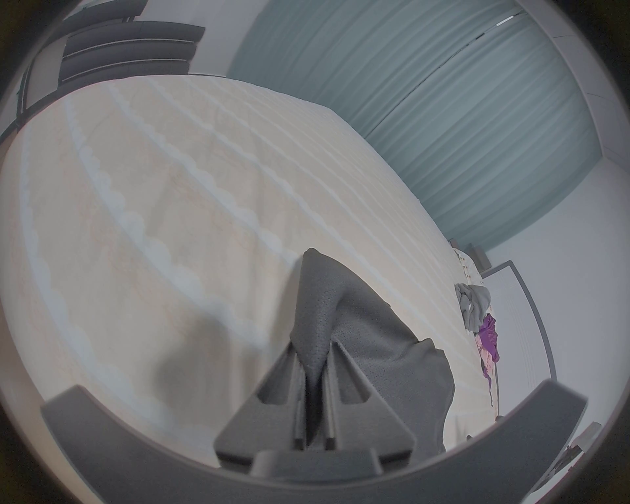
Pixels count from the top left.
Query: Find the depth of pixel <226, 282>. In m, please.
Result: 0.112
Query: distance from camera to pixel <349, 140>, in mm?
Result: 640
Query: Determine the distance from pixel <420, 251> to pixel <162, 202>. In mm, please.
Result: 537
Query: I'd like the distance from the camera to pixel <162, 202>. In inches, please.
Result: 4.0
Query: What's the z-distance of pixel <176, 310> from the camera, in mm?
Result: 83
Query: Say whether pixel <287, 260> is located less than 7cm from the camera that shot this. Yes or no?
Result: No.
